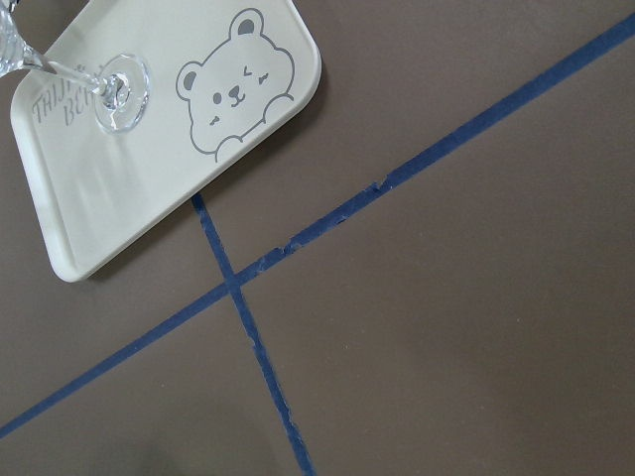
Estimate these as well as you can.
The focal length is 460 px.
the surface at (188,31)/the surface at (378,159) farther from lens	the surface at (188,31)
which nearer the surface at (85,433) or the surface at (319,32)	the surface at (319,32)
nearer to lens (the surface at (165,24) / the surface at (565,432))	the surface at (565,432)
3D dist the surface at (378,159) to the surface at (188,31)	204 mm
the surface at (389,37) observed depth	293 mm
